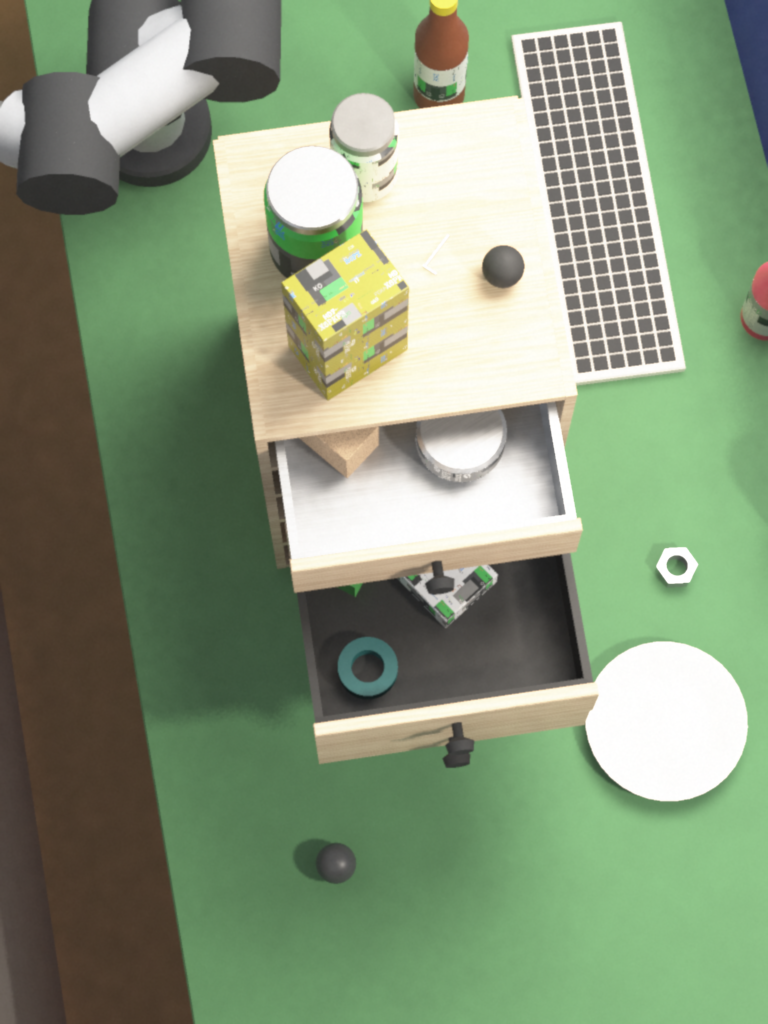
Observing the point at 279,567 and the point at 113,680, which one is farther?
the point at 113,680

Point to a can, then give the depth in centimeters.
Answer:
(462,444), 218.4 centimeters

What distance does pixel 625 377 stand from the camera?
262.2cm

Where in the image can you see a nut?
(683, 558)

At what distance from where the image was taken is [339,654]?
2255mm

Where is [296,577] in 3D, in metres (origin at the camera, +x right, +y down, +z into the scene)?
(-0.080, 0.060, 2.131)

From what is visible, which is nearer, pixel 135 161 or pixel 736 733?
pixel 736 733

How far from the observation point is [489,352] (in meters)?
2.156

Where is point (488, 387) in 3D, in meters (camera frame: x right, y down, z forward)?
(0.096, -0.114, 2.147)

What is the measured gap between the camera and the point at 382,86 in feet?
8.959

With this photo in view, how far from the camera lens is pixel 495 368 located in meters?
2.152

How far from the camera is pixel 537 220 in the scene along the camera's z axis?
2192 millimetres

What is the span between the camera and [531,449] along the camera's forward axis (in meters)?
2.220

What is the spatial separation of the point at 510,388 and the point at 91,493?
1322 millimetres

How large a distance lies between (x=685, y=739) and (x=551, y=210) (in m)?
0.622

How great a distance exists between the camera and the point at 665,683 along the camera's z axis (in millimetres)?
2527

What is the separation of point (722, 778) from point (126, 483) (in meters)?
0.725

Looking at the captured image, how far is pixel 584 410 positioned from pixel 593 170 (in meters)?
0.286

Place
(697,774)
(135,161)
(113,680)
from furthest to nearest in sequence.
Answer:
(113,680) > (135,161) > (697,774)
